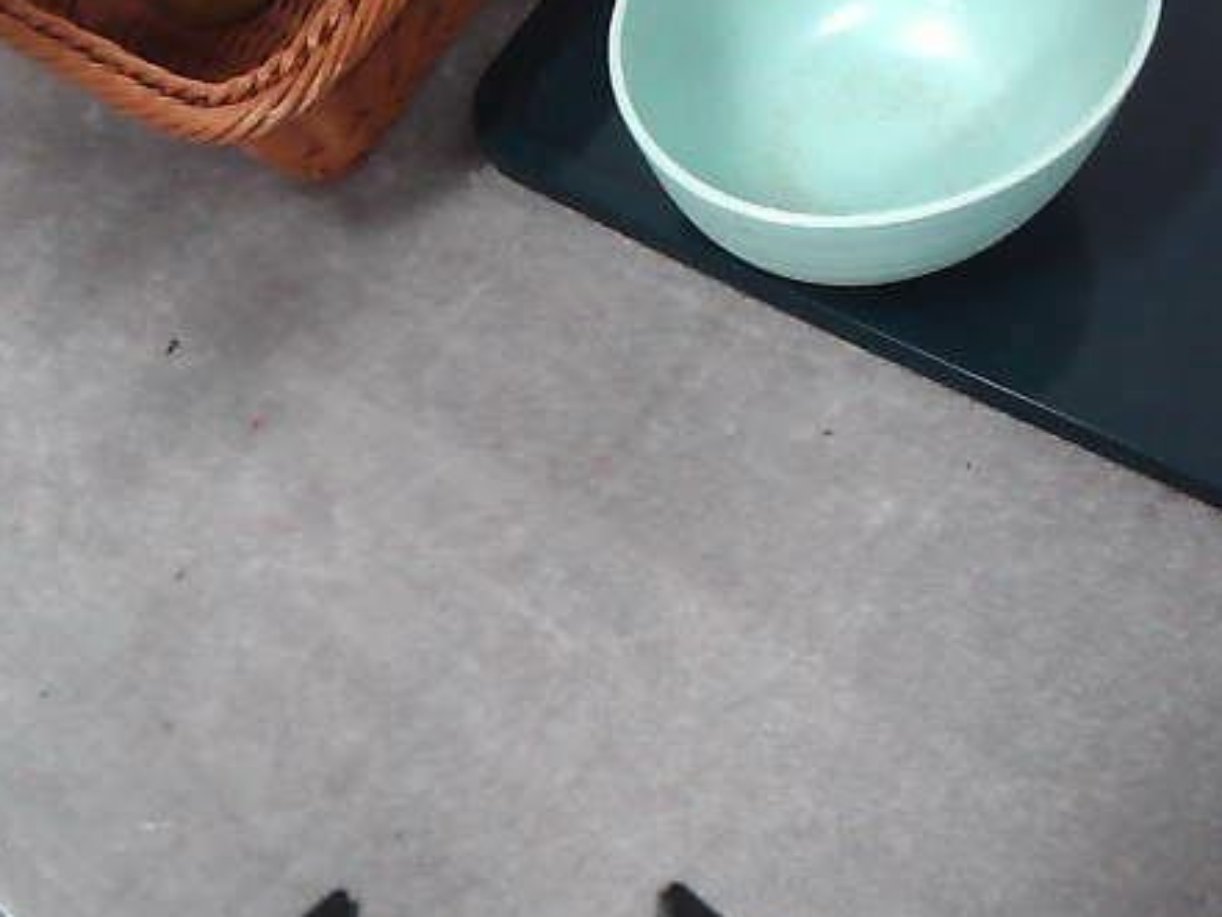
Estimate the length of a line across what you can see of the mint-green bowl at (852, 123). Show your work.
True size ≈ 9.9 cm
Edges: (630, 127), (1107, 127)
Size in pixels = 1107 - 630 = 477 px
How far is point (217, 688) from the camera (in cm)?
33.6
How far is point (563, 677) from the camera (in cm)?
31.1
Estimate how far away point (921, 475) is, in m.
0.305
